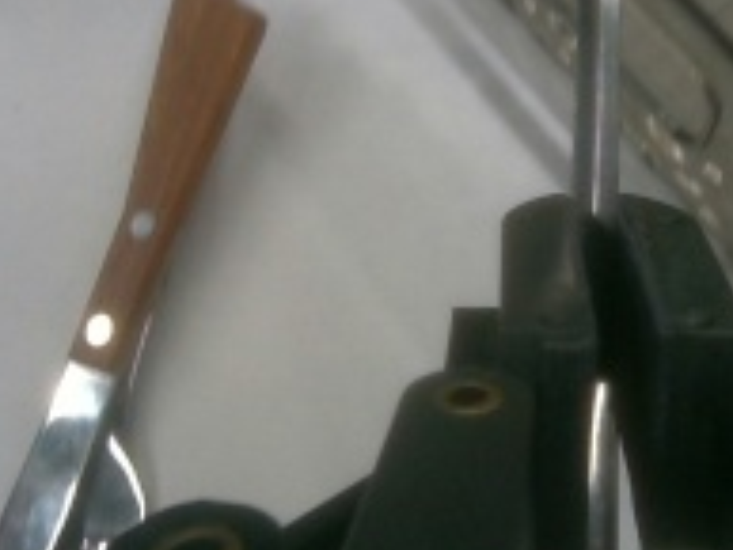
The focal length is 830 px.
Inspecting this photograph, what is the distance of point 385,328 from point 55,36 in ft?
0.456

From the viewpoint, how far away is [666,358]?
0.226 feet

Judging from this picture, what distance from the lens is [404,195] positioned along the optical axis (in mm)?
232

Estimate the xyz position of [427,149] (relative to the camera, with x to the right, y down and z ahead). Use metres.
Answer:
(0.018, -0.036, 0.234)

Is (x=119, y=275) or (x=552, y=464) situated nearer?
(x=552, y=464)

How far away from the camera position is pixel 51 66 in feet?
0.866

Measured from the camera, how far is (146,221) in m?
0.215

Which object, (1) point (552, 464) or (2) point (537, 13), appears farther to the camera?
(2) point (537, 13)

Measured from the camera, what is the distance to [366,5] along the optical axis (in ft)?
0.821

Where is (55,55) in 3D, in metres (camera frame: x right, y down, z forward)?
(-0.092, -0.067, 0.265)

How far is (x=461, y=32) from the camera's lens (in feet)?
0.794

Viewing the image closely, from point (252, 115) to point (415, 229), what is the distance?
0.198 feet

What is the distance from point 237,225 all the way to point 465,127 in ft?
0.227

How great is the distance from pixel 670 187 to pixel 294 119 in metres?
0.109

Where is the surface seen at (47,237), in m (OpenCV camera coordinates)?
(-0.086, -0.011, 0.248)

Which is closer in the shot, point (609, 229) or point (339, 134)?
point (609, 229)

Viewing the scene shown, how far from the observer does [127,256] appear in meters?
0.216

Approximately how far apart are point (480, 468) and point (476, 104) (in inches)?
7.47

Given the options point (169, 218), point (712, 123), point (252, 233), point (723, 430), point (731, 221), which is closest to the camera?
point (723, 430)

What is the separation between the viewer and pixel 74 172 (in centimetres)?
25.3

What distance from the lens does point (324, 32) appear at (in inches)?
9.86

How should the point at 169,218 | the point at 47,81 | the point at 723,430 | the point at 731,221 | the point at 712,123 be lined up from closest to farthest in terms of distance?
the point at 723,430 → the point at 712,123 → the point at 731,221 → the point at 169,218 → the point at 47,81

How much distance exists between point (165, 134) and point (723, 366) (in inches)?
6.91
